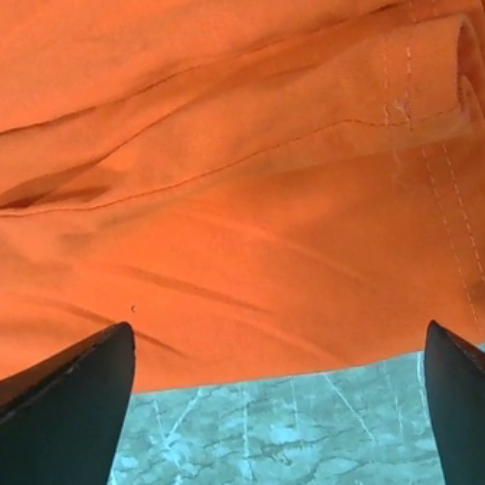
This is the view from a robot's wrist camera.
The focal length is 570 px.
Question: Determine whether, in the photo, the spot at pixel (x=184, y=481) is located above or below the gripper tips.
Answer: Below

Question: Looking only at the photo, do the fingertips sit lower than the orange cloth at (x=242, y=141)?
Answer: Yes

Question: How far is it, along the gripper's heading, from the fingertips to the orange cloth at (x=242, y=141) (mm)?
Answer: 52 mm

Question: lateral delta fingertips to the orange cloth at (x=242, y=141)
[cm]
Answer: Left: 1.1 cm

